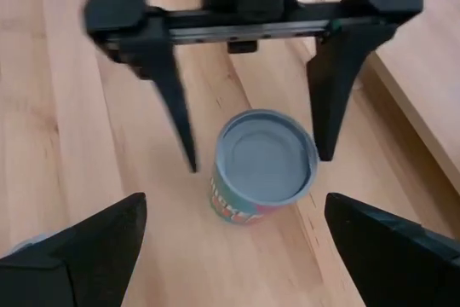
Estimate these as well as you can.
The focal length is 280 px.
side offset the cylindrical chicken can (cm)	1.8 to the right
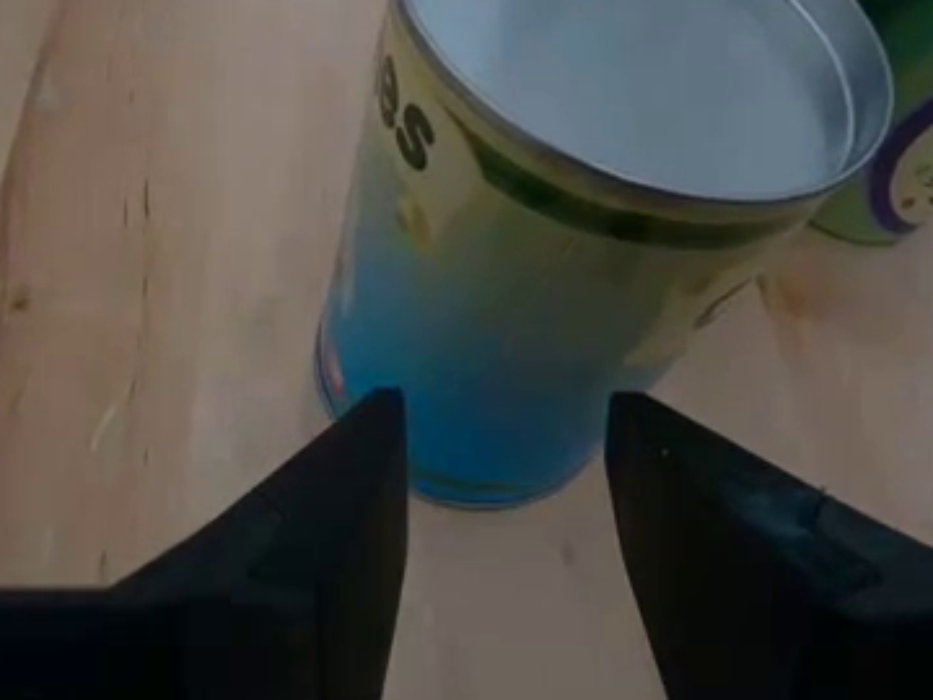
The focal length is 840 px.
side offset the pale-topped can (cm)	1.1 to the right
